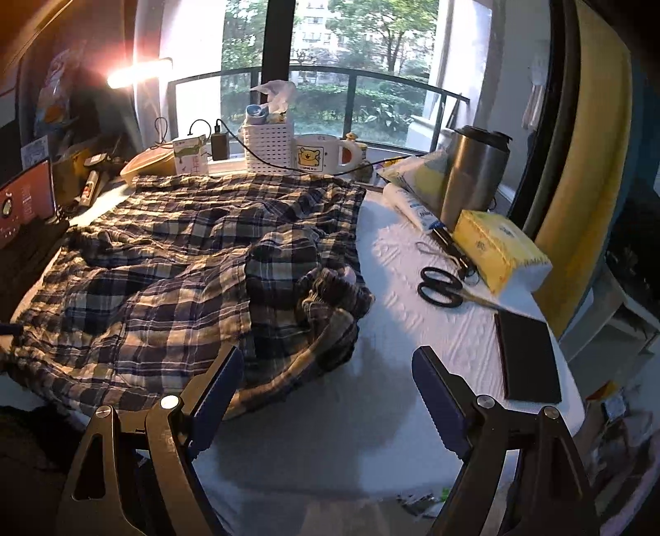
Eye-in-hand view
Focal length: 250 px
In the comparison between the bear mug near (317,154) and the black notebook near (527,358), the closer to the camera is the black notebook.
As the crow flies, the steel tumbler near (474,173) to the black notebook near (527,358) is 0.239 metres.
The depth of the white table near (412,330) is 0.212 metres.
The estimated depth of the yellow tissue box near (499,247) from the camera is 0.236 metres.
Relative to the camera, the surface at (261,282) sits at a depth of 0.193 metres.
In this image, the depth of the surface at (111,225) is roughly 0.312 metres.
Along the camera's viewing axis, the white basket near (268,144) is 0.427 metres out.
